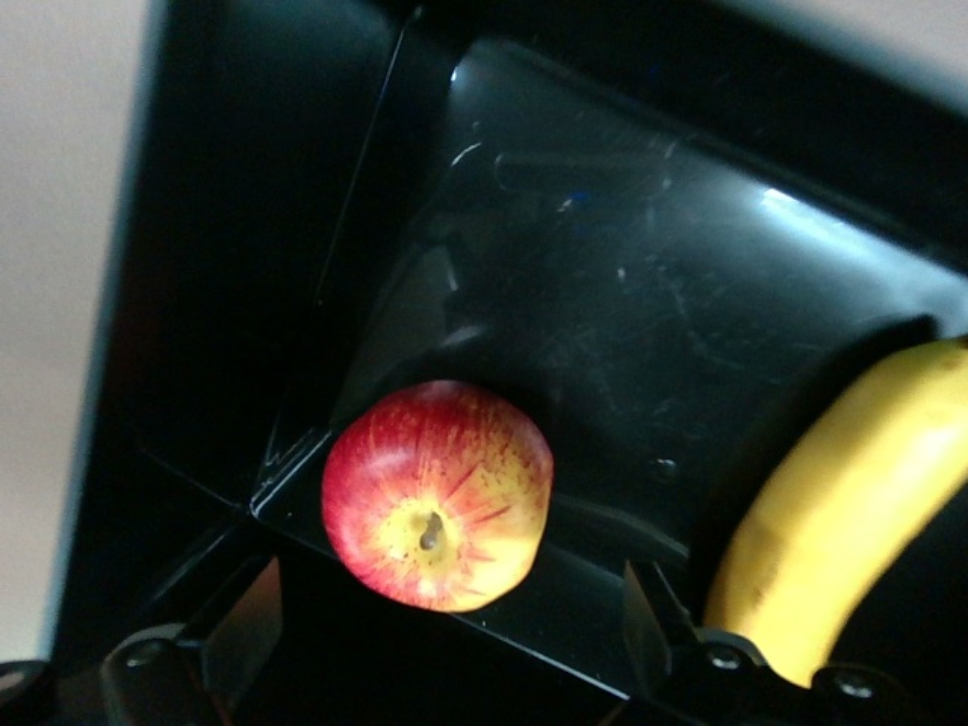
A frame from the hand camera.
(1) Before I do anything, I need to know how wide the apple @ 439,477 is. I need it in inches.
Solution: About 3 in.
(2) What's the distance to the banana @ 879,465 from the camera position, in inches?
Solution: Somewhere near 7 in.
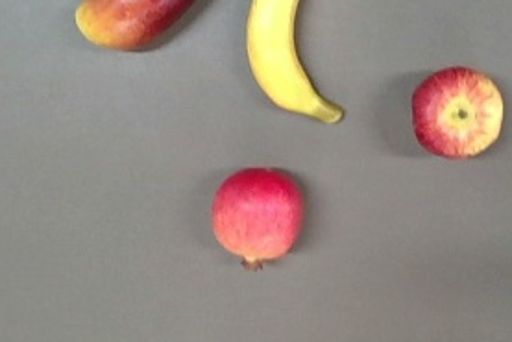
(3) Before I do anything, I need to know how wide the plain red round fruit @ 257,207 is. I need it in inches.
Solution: About 3 in.
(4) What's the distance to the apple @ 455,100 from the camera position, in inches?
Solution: Somewhere near 22 in.
